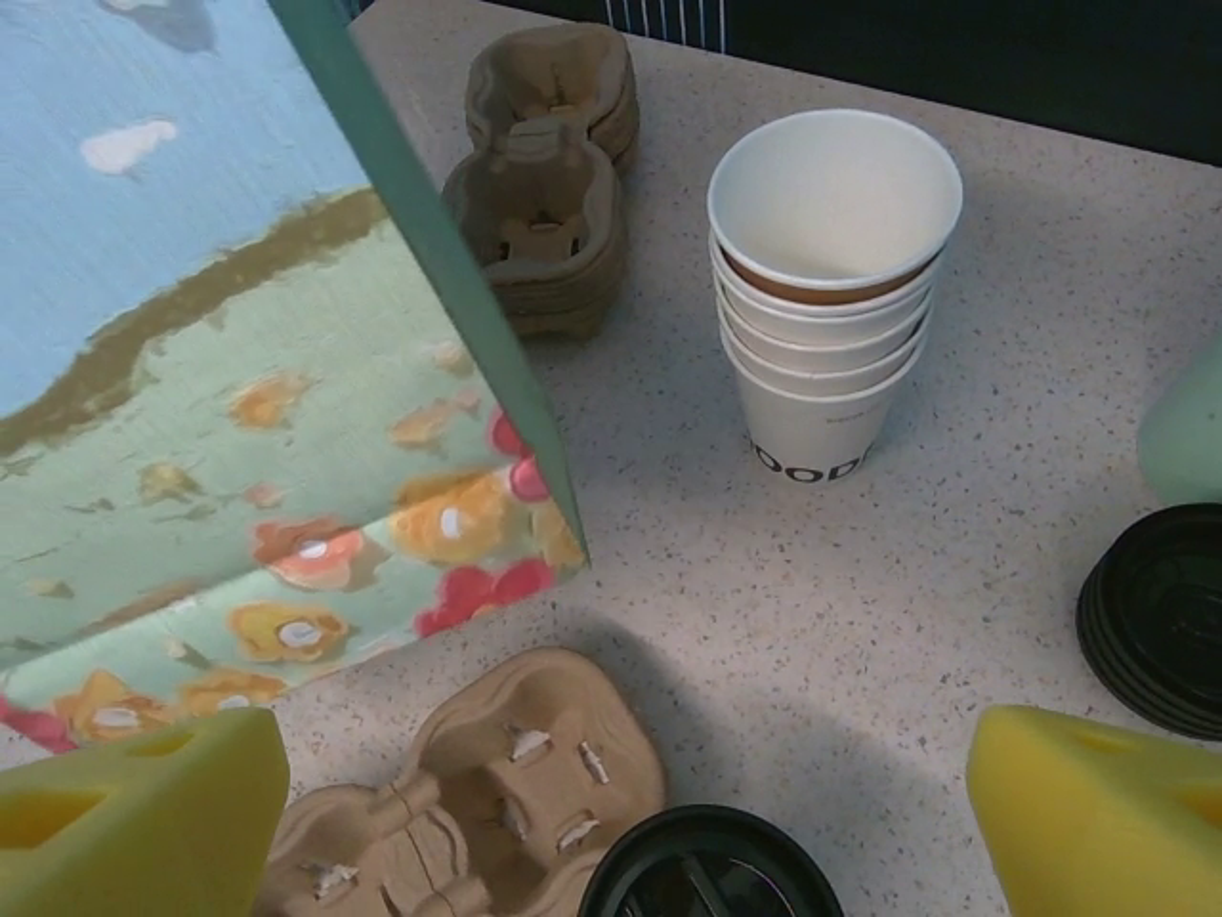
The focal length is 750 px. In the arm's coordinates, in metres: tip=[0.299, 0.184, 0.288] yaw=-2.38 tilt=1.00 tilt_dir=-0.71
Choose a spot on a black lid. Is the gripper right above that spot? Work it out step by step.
Black lid: at (697, 860)
Going straight down, the gripper lands at: (707, 843)
Gap right in the picture: about -0.003 m
Gap up in the picture: about -0.004 m
Picture right, in the arm's axes = (cos(yaw), sin(yaw)) = (cos(-2.38), sin(-2.38)) = (-0.724, -0.690)
Picture up, in the arm's axes = (-sin(yaw), cos(yaw)) = (0.690, -0.724)
Move = gap right * picture right + gap up * picture up = -0.003 * (-0.724, -0.690) + (-0.004) * (0.690, -0.724) = (-0.001, 0.005) m
New position = tip + move = (0.299, 0.184) + (-0.001, 0.005) = (0.298, 0.189) m
Distance to move = sqrt((-0.001)^2 + 0.005^2) = 0.005 m
Lined up (within 0.02 m)? 0.005 < 0.02, so yes
